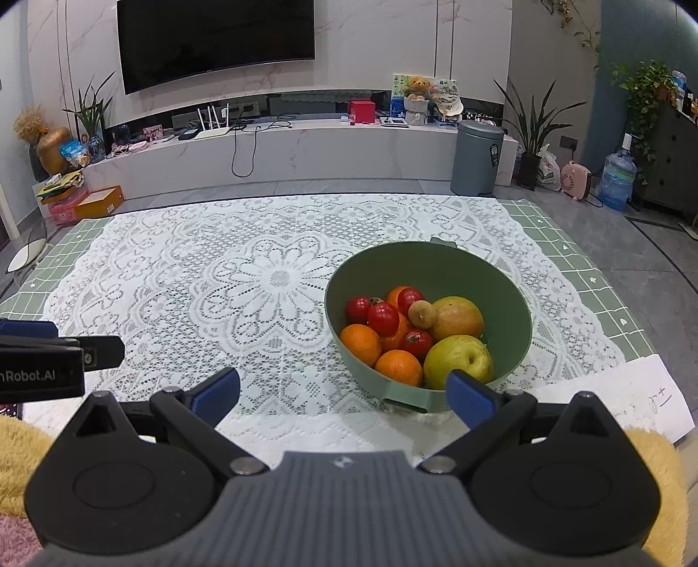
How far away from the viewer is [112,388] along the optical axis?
0.299m

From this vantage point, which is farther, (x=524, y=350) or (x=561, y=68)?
(x=561, y=68)

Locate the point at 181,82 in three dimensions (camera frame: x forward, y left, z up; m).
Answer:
(1.516, 0.997, 1.296)

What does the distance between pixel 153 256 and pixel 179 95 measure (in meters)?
1.734

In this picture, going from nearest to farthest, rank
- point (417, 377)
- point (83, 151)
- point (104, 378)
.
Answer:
point (417, 377) → point (104, 378) → point (83, 151)

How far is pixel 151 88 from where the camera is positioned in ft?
4.933

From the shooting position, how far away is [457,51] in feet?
4.818

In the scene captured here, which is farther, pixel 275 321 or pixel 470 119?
pixel 470 119

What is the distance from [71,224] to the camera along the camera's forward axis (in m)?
1.577

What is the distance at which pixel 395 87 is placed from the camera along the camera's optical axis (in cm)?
163.8

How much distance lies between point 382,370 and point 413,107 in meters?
1.807

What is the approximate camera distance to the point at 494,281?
1.074ft

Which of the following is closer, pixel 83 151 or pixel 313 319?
pixel 313 319

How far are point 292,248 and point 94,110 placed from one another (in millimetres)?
2178

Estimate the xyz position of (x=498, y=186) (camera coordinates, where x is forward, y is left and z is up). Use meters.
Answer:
(1.772, -0.952, 0.655)

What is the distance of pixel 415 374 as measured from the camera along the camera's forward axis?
0.917ft

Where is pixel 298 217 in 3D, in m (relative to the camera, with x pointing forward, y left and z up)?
(0.579, 0.082, 0.137)

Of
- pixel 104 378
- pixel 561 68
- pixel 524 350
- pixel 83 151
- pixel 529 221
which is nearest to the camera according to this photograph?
pixel 524 350

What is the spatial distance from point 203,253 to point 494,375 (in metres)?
0.454

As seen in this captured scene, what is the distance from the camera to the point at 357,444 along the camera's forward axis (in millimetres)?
270

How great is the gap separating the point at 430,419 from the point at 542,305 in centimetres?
24.8

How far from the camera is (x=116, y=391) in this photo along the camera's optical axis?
0.971 ft

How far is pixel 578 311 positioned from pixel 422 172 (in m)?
1.545
